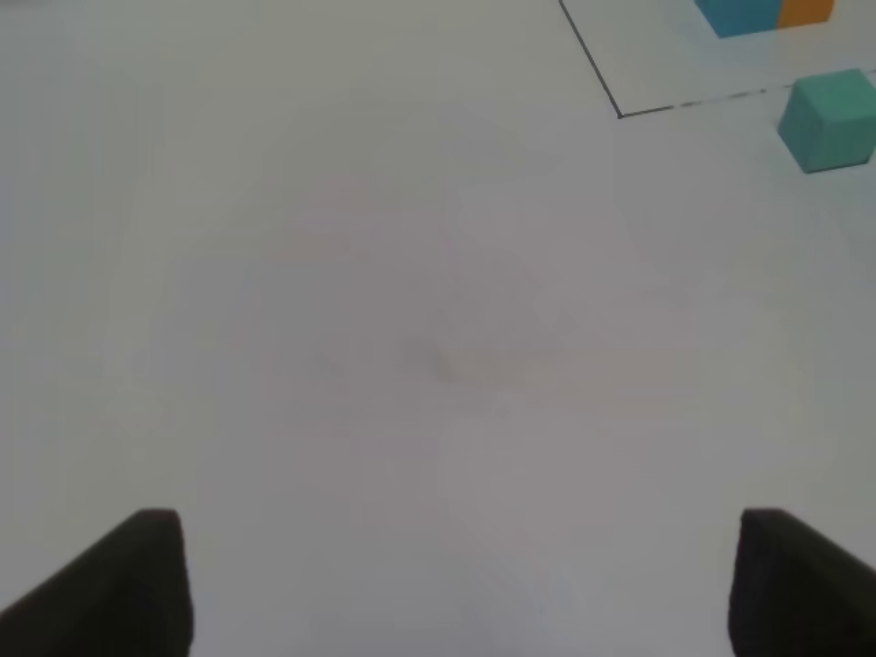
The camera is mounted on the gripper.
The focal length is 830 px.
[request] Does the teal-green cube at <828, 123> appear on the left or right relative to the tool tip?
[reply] Easy: right.
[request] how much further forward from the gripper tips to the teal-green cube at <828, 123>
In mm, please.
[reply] 371mm.
